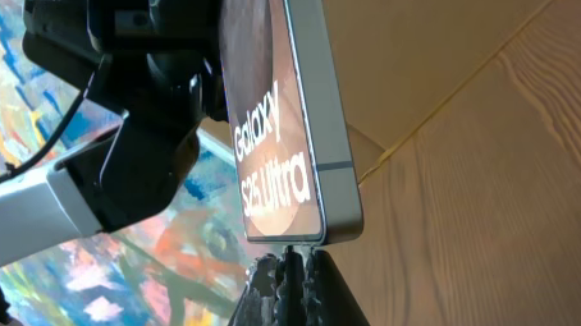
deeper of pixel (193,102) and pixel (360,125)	Pixel (360,125)
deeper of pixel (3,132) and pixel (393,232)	Pixel (3,132)
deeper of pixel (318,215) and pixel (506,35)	Pixel (506,35)
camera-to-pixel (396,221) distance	64.6 centimeters
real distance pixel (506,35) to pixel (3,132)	112.7 centimeters
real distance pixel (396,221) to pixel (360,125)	22.7 centimeters
